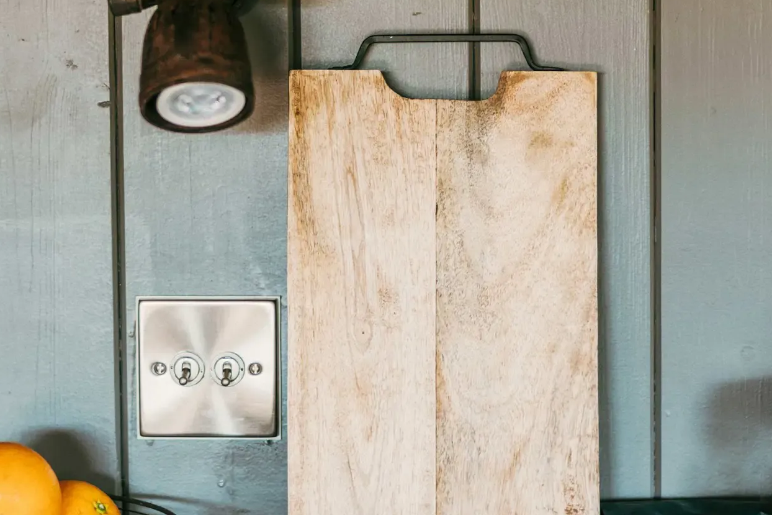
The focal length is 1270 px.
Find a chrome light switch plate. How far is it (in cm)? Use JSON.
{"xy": [208, 367], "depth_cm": 79.0}
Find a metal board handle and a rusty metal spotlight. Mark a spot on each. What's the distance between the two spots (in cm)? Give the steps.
Metal board handle: at (447, 38), depth ≈ 79.0 cm
Rusty metal spotlight: at (197, 36), depth ≈ 70.4 cm
Gap in the image plane ≈ 14.6 cm
Depth gap = 79.0 - 70.4 = 8.6 cm
Distance = sqrt(gap in the image plane^2 + depth gap^2) = sqrt(14.6^2 + 8.6^2) = 16.9 cm
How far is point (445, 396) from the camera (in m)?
0.78
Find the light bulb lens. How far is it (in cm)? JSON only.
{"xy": [200, 104], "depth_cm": 72.7}
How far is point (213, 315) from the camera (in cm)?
79.2
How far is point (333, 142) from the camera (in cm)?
78.3
